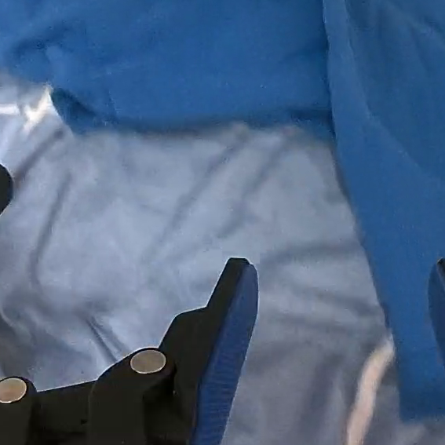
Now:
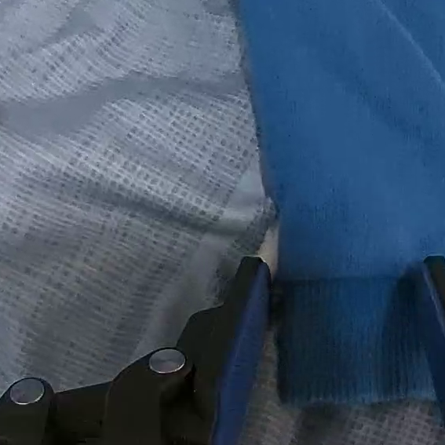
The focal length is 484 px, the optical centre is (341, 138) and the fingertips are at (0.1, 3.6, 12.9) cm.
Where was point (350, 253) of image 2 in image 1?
[429, 337]
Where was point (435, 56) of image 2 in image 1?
out of view
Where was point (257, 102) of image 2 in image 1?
[370, 255]
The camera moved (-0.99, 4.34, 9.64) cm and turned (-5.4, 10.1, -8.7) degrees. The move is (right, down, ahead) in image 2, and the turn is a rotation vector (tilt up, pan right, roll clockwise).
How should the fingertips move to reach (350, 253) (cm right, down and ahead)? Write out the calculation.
Same point in image 1: (429, 337)
Lens distortion: too large to triangulate
Estimated depth: about 11.3 cm
Right of the camera = (x - centre x) * depth / focal length = (350 - 341) * 11.3 / 484 = 0.2 cm
Down from the camera = (y - centre y) * depth / focal length = (253 - 138) * 11.3 / 484 = 2.7 cm
Offset = (right, down, depth) - fingertips = (0.2, 2.7, 11.3) - (0.1, 3.6, 12.9) = (0.1, -0.9, -1.6) cm
Between the fingers? maybe
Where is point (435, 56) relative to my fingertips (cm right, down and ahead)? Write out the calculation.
Same point in image 1: out of view, so can't triangulate
Estimated depth: about 14.0 cm
Right of the camera = (x - centre x) * depth / focal length = (435 - 341) * 14.0 / 484 = 2.7 cm
Down from the camera = (y - centre y) * depth / focal length = (56 - 138) * 14.0 / 484 = -2.4 cm
Offset = (right, down, depth) - fingertips = (2.7, -2.4, 14.0) - (0.1, 3.6, 12.9) = (2.6, -6.0, 1.1) cm
Between the fingers? no
